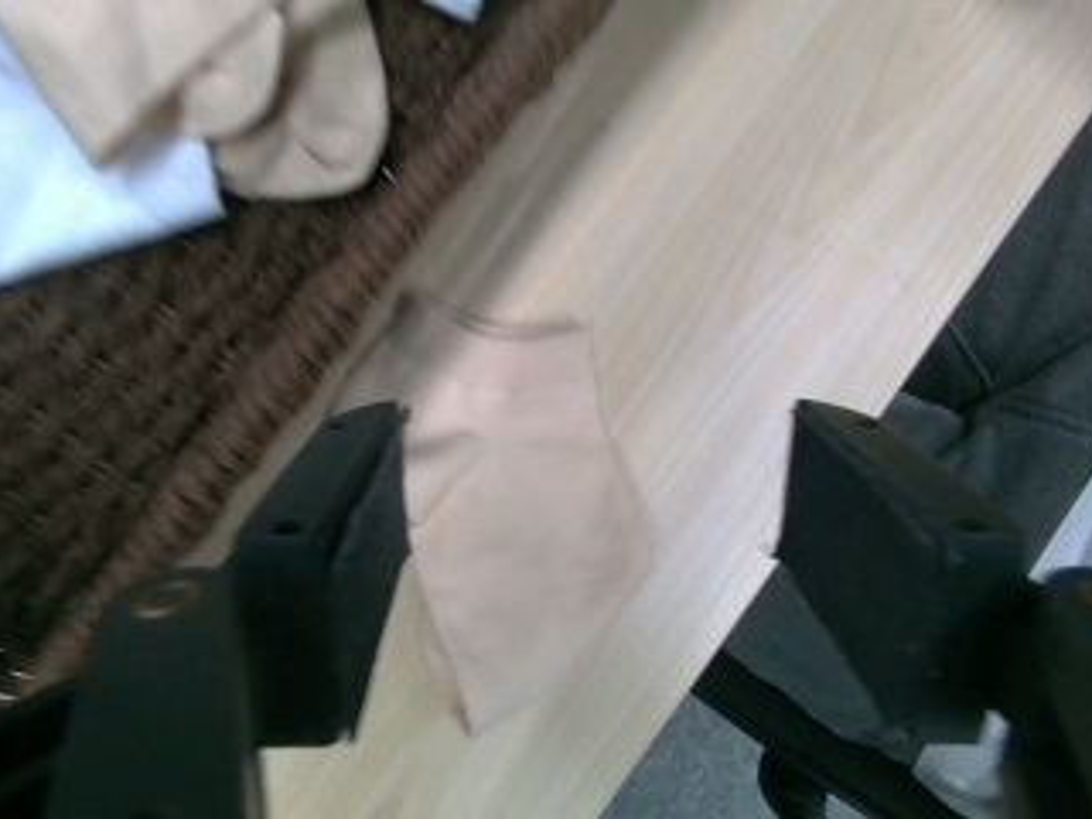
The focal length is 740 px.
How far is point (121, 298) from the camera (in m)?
0.233
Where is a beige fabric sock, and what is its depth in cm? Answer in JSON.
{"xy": [527, 523], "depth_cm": 26.6}
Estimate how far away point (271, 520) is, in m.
0.073
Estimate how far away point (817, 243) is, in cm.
27.3
